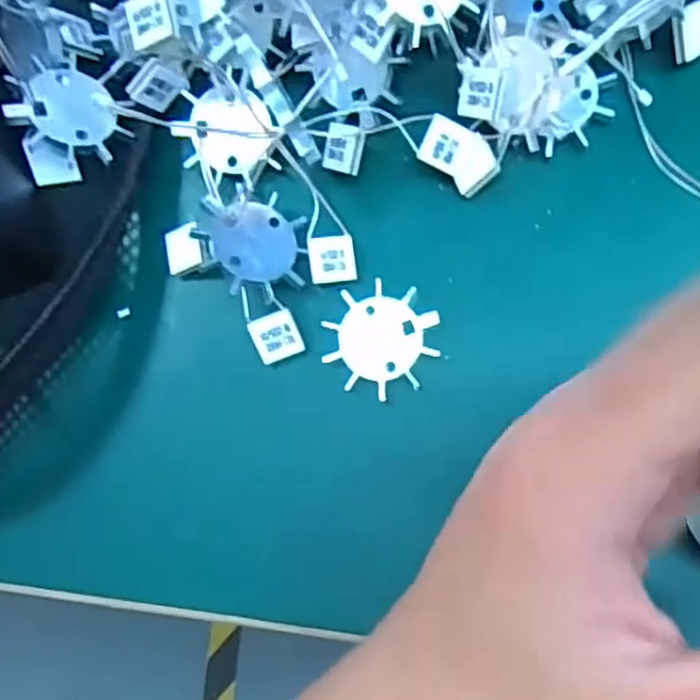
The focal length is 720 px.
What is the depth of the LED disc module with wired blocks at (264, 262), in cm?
24.8
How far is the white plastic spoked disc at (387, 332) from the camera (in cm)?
25.1
